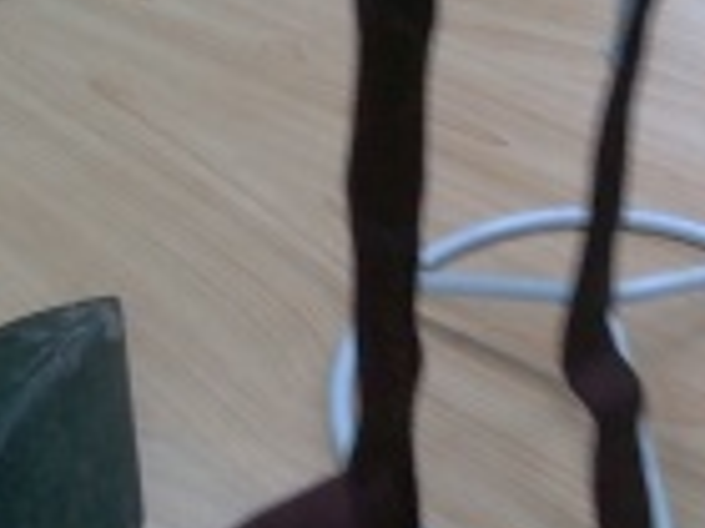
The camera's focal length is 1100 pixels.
[request] What's the distance to pixel (x=12, y=465) from the camera position, in cm? Just the number.
[reply] 7.5
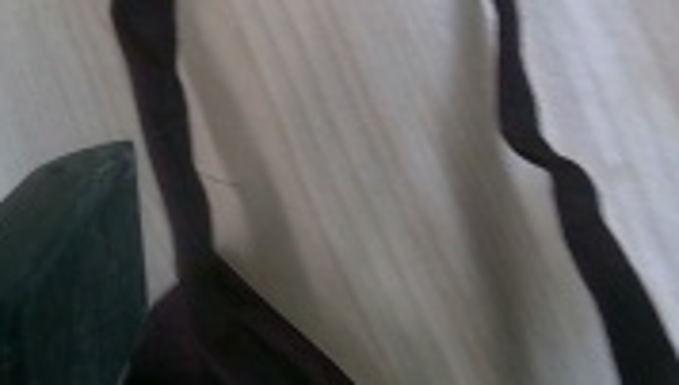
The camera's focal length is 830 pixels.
[request] What's the distance to pixel (x=177, y=367) from the camera position, in cm? Just the number.
[reply] 13.0
